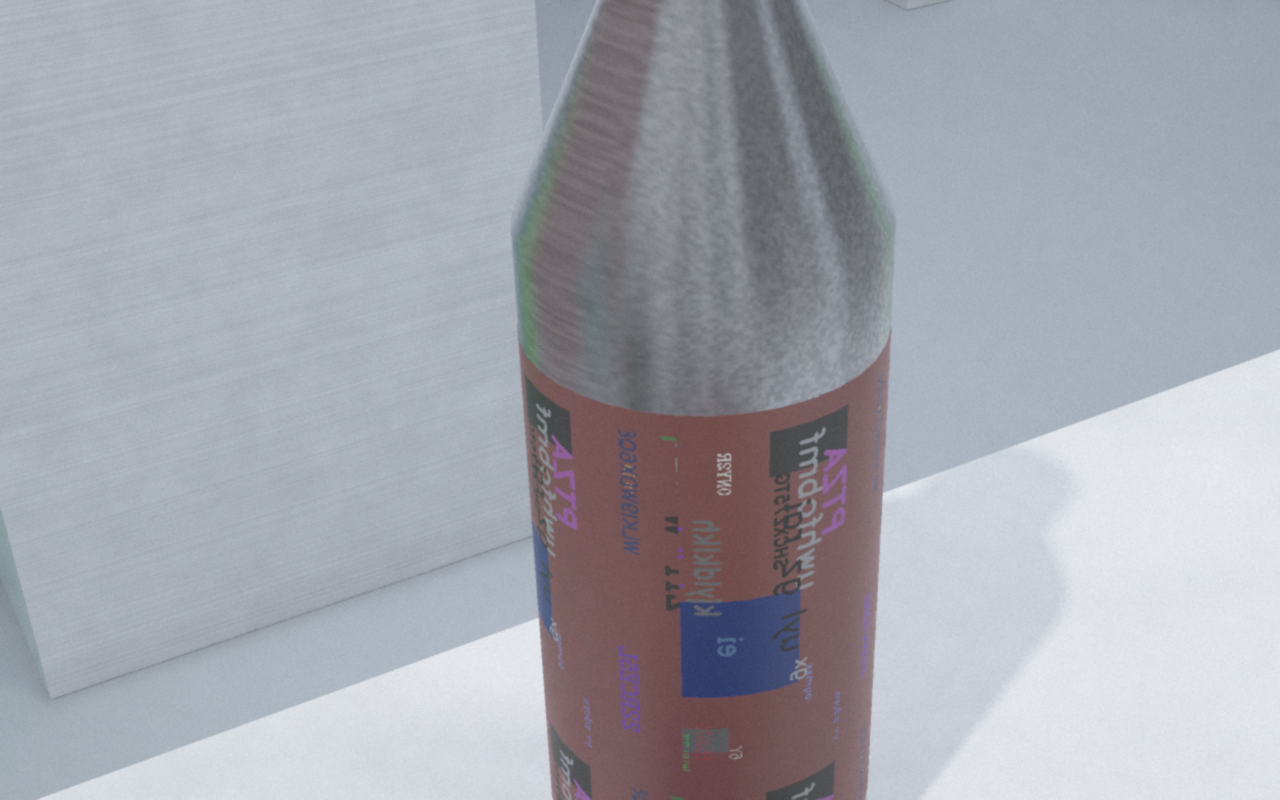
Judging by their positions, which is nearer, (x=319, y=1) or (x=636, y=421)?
(x=636, y=421)

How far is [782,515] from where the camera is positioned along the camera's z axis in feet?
0.847

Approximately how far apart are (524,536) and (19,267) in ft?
1.797

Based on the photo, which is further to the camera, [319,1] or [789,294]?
[319,1]

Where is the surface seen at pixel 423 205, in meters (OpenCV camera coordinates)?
(-0.178, -0.160, 1.429)

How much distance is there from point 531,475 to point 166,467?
3.937 feet

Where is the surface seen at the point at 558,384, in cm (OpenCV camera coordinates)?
(-1.2, -0.2, 25.6)

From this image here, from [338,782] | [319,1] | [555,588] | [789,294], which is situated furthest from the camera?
[319,1]

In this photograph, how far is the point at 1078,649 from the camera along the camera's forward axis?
37.1cm

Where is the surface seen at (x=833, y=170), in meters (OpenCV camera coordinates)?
(0.027, -0.032, 0.243)

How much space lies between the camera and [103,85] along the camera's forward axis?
1255 millimetres

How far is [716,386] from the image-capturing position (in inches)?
9.62

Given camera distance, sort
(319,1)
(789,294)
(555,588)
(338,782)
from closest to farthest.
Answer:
(789,294)
(555,588)
(338,782)
(319,1)

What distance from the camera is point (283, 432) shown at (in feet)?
4.785

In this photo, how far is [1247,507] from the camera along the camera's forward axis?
41.4 cm

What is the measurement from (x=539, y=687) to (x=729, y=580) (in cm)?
11.4

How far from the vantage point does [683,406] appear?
24.6cm

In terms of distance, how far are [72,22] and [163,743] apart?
57.8 centimetres

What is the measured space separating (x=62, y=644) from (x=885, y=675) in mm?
1210

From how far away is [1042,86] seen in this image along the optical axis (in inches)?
102.73

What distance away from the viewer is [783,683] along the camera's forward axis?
27.5 centimetres
